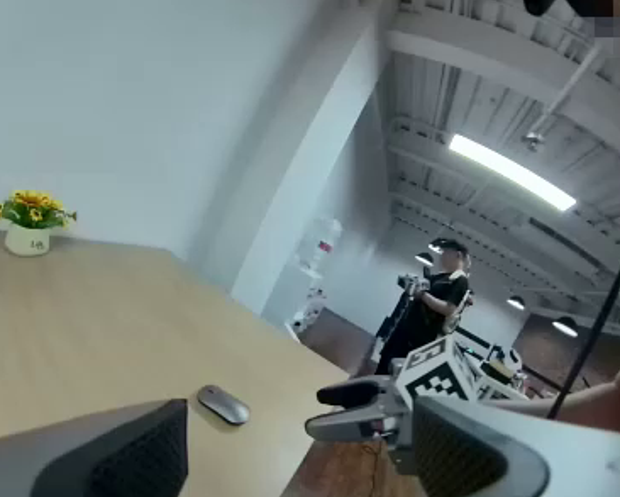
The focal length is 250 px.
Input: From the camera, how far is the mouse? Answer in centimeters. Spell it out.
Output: forty centimetres
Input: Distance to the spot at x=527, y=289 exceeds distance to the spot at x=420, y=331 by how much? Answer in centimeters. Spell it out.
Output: one hundred eighty-one centimetres
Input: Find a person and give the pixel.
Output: x=442, y=297
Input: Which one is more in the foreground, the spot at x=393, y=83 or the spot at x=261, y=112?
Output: the spot at x=261, y=112
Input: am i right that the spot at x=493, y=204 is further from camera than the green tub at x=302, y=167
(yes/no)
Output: green tub not visible
